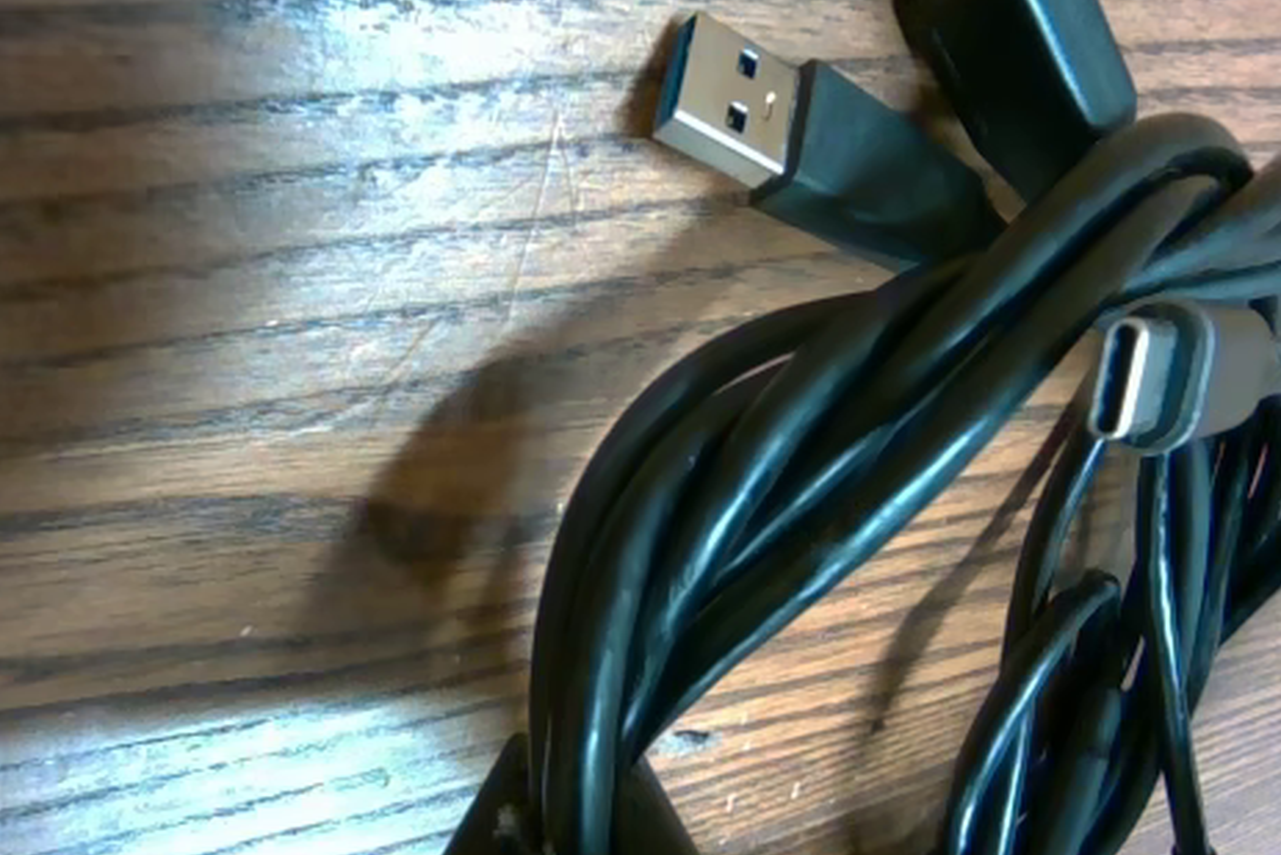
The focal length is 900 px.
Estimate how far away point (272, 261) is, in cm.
7.8
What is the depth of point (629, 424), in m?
0.09
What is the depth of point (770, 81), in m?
0.09
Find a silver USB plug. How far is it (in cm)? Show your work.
Location: (729, 103)
Opposite edges: (701, 162), (758, 48)
Size in the image = √((758 - 701)² + (162 - 48)²) = 127 px
Real size ≈ 1.2 cm
Distance from the camera = focal length · real size / size in the image = 900 · 1.2 / 127 = 8.5 cm
